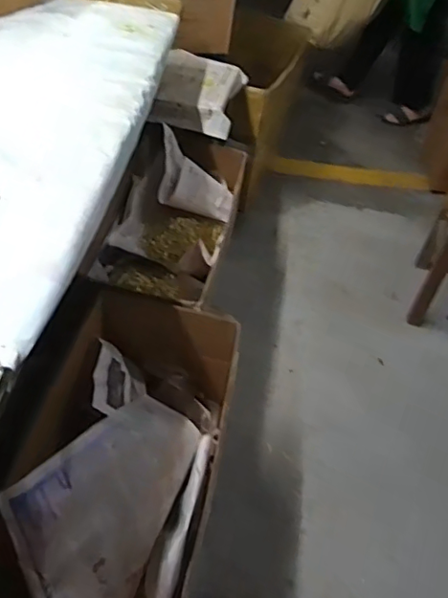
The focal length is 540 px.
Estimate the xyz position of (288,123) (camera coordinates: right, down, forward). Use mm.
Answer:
(308, -840, 2560)

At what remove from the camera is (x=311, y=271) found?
2.091 meters

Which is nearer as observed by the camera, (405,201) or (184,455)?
(184,455)

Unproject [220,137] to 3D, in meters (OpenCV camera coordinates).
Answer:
(-0.009, -0.447, 1.469)

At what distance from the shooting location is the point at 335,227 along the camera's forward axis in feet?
7.320

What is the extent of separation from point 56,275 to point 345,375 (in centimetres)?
106.4

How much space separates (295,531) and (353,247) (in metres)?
1.193

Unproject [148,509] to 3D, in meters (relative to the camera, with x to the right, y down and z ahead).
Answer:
(-0.129, 0.356, 0.952)

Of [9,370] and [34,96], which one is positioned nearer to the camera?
[9,370]

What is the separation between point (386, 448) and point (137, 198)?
2.900ft

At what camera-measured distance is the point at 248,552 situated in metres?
1.215

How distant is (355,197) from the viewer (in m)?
2.308

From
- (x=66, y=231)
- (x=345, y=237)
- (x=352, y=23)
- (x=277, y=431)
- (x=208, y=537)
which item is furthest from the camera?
(x=352, y=23)

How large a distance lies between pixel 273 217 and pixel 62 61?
1.089 m

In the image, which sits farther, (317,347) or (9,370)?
(317,347)

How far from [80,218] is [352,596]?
1084 millimetres

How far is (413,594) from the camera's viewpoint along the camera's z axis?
121.7 centimetres

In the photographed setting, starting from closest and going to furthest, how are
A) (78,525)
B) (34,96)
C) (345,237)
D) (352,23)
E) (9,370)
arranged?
(9,370) → (78,525) → (34,96) → (345,237) → (352,23)

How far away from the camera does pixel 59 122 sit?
0.929 m

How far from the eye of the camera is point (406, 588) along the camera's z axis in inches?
48.48

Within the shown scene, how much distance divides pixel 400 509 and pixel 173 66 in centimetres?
132.5

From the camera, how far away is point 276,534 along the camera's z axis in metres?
1.240

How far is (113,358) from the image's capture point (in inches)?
41.77
